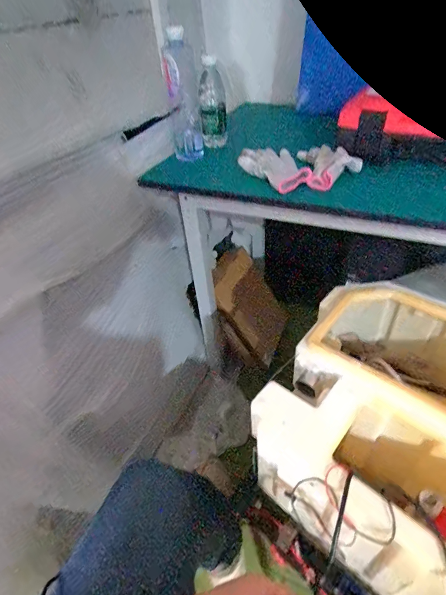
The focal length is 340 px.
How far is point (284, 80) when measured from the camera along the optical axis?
123.9 centimetres

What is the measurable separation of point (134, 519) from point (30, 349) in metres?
0.391

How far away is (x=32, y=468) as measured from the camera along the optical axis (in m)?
0.537

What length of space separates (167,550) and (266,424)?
42.2 centimetres

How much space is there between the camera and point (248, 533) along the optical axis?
817 millimetres

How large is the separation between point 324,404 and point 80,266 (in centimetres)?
47.3

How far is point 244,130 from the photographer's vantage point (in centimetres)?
86.7

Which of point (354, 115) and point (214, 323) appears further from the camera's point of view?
point (214, 323)

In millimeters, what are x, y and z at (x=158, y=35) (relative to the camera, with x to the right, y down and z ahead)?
(-158, -637, 819)

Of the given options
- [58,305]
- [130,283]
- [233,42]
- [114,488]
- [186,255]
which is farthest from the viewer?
[233,42]

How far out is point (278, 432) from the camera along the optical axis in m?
0.442

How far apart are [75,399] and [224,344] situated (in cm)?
57.0

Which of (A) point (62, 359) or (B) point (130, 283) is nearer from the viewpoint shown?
(A) point (62, 359)

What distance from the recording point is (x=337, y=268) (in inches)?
46.46

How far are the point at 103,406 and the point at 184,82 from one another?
26.27 inches

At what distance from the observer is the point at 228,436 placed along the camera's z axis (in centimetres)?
98.8

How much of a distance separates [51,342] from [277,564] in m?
0.707

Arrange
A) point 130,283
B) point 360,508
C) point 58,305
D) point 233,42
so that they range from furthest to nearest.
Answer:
point 233,42, point 130,283, point 58,305, point 360,508

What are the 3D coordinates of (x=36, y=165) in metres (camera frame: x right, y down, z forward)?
(-0.282, -0.200, 0.509)

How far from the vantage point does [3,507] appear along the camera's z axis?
503 mm

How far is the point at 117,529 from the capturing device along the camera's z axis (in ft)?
2.076

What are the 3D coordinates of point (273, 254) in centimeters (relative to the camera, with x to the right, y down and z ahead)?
(18.0, -15.2, 119.6)
